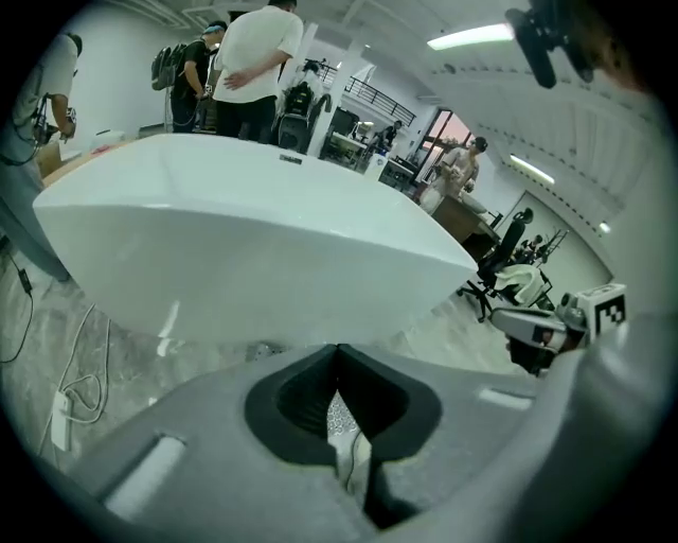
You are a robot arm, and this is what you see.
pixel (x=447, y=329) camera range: 1.044 meters
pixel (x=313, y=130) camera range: 2.173 meters
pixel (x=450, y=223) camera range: 1.289 meters
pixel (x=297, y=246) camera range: 0.296 meters
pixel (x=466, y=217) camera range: 1.144 meters
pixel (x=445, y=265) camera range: 0.426 meters
